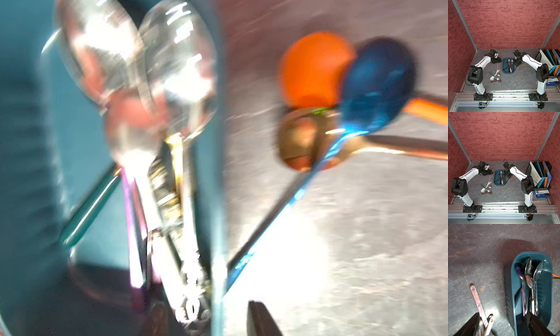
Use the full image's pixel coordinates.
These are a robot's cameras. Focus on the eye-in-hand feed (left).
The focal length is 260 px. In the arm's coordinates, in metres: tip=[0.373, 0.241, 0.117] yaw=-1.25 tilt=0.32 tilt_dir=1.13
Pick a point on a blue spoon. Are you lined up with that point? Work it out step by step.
Blue spoon: pixel (377, 82)
Going straight down, the gripper lands at: (226, 258)
Gap right in the picture ≈ 0.075 m
Gap up in the picture ≈ 0.083 m
Picture right, in the arm's axes = (cos(yaw), sin(yaw)) = (cos(-1.25), sin(-1.25)) = (0.315, -0.949)
Picture up, in the arm's axes = (-sin(yaw), cos(yaw)) = (0.949, 0.315)
Move = gap right × picture right + gap up × picture up = 0.075 × (0.315, -0.949) + 0.083 × (0.949, 0.315) = (0.102, -0.045) m
New position = tip + move = (0.373, 0.241) + (0.102, -0.045) = (0.475, 0.196) m
Distance to move = √(0.102² + (-0.045)²) = 0.111 m
Lined up (within 0.02 m)? 0.111 ≥ 0.02, so no
